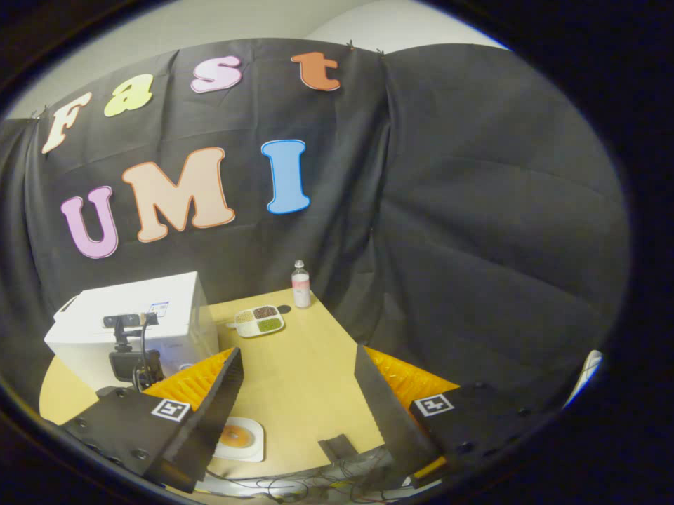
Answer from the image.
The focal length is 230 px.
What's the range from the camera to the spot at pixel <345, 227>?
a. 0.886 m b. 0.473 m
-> a. 0.886 m
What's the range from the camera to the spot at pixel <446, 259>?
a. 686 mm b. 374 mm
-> a. 686 mm
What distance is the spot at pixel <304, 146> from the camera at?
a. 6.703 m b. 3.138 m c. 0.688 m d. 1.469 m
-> c. 0.688 m
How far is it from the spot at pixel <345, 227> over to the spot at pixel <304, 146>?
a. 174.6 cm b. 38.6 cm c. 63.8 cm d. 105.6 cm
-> b. 38.6 cm
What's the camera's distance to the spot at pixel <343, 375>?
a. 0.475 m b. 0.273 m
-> a. 0.475 m
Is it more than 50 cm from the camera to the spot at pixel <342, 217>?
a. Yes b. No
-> a. Yes
